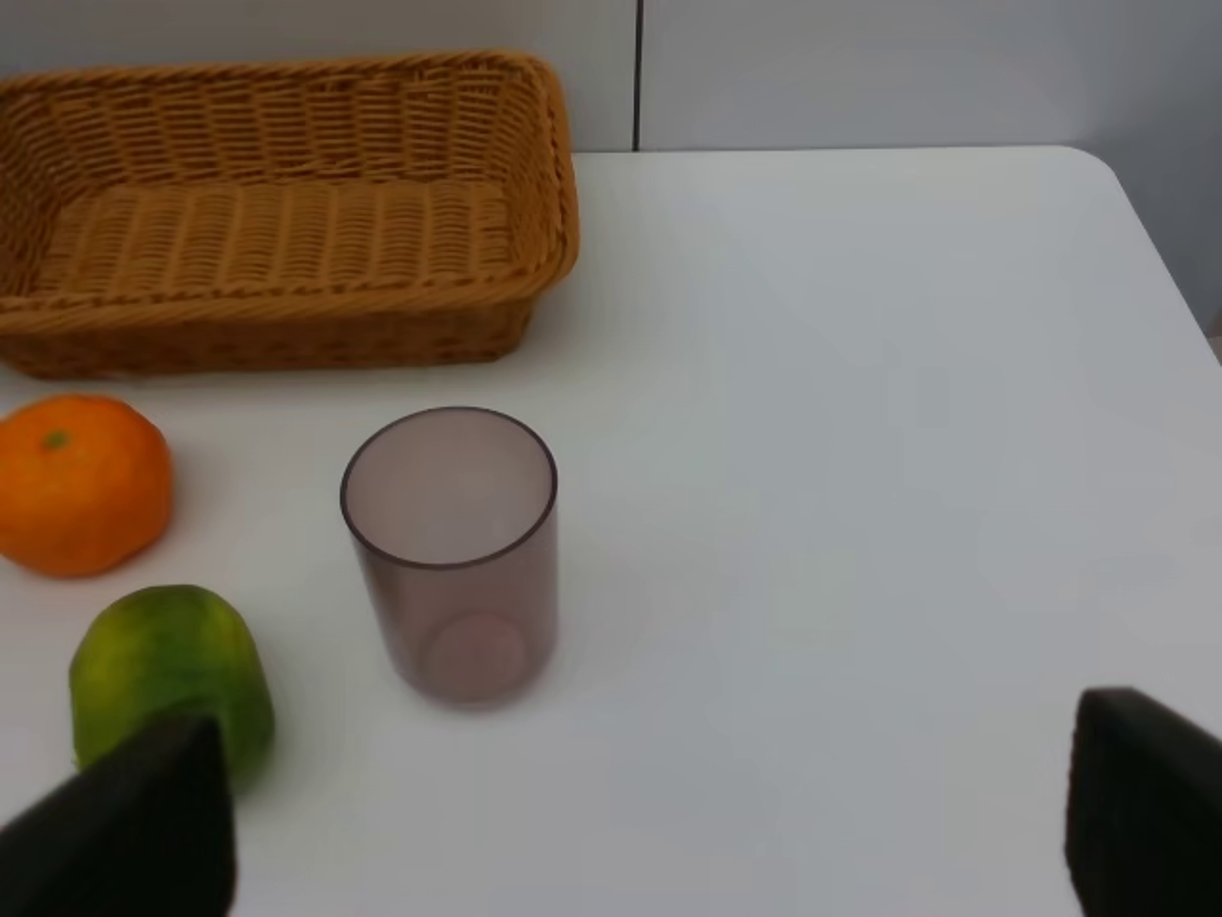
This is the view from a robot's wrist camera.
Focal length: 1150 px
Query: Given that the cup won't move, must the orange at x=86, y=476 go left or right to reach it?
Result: Right
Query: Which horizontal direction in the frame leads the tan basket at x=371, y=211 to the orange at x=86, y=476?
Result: Left
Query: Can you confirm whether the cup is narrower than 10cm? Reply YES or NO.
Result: YES
